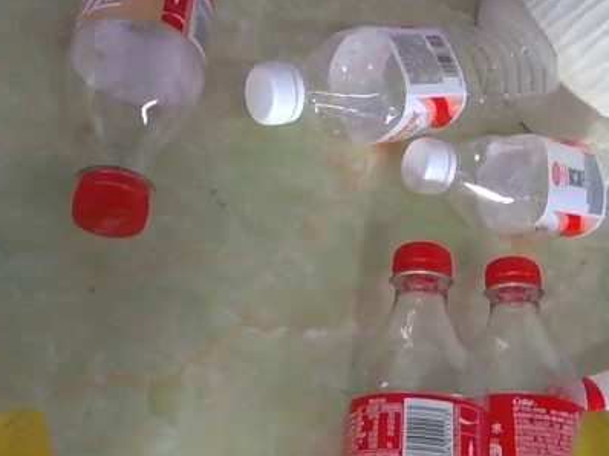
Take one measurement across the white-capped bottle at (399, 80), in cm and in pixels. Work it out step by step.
True size ≈ 6.2 cm
Opposite edges: (399, 28), (399, 140)
Apparent size = 140 - 28 = 112 px
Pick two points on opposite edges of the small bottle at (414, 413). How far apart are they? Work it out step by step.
True size ≈ 5.7 cm
Opposite edges: (349, 411), (485, 416)
Apparent size = √((485 - 349)² + (416 - 411)²) = 136 px
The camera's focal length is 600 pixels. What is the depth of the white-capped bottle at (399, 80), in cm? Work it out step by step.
Distance from the camera = focal length × true size / apparent size = 600 × 6.2 / 112 = 33.2 cm
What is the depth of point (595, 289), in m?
0.42
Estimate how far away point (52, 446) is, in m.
0.23
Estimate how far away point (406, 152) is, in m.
0.36
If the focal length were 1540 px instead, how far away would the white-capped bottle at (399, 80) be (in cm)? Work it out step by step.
Distance from the camera = focal length × true size / apparent size = 1540 × 6.2 / 112 = 85.2 cm
